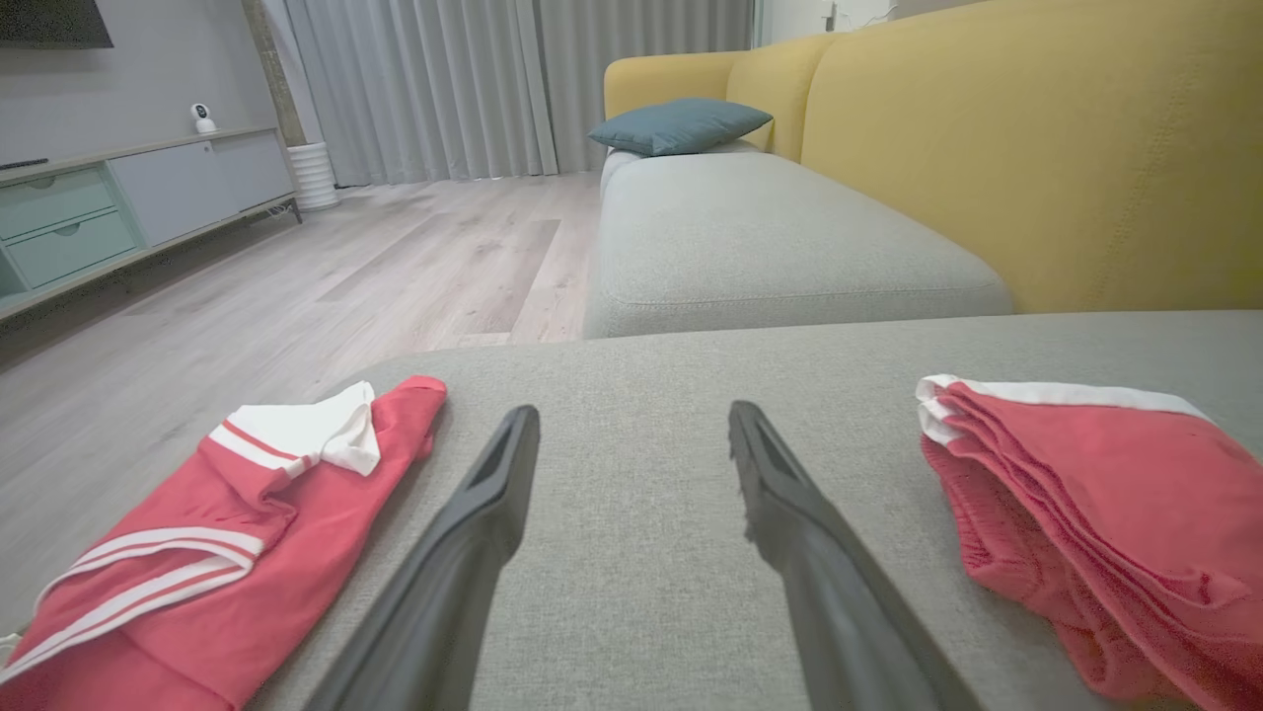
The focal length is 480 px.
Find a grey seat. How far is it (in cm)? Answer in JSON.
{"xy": [769, 238], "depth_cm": 69.1}
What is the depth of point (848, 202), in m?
0.882
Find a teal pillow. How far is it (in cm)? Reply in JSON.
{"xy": [679, 126], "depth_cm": 155.8}
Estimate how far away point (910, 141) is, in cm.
89.6
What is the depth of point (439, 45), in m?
3.157
